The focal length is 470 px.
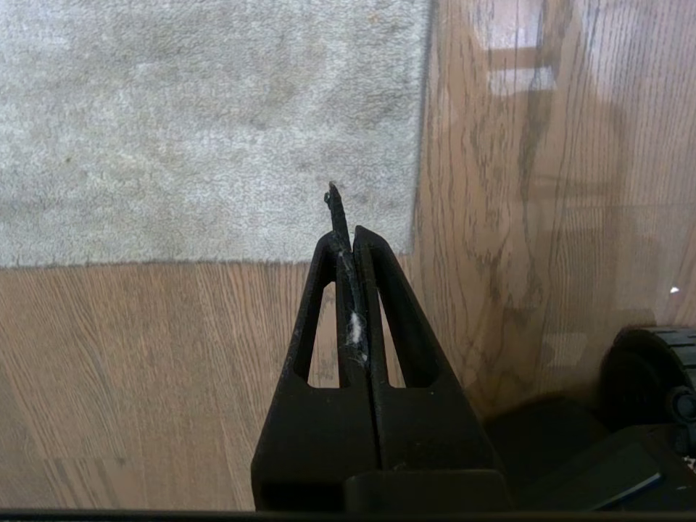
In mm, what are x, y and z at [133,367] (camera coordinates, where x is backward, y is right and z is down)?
(-538, -253, 125)

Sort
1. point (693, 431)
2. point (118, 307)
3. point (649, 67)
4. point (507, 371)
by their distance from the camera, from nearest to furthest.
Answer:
point (693, 431), point (649, 67), point (118, 307), point (507, 371)

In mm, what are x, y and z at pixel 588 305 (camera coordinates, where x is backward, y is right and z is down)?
(-532, 260, 49)

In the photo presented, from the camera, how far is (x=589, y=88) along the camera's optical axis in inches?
17.45

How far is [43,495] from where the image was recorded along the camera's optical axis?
2.011 ft

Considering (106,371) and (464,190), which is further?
(106,371)

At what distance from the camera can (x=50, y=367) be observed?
1.758 feet

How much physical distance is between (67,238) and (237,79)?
241 millimetres

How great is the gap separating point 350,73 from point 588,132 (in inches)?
9.08

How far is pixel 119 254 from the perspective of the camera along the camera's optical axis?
0.47 m

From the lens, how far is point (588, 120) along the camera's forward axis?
0.45 m

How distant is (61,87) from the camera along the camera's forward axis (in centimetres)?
40.8

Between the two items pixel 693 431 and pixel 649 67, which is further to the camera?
pixel 649 67

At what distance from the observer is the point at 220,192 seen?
0.45 metres

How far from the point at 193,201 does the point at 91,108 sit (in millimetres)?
123

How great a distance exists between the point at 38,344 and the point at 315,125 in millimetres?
411

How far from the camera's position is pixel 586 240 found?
0.50m

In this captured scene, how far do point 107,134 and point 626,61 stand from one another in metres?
0.47

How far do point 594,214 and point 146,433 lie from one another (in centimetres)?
57.5

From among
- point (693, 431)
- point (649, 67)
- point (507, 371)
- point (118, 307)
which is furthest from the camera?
point (507, 371)

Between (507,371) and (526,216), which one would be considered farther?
(507,371)

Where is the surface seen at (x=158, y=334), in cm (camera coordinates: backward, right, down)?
(-52.2, -21.6, 8.4)

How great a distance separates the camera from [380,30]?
1.315ft
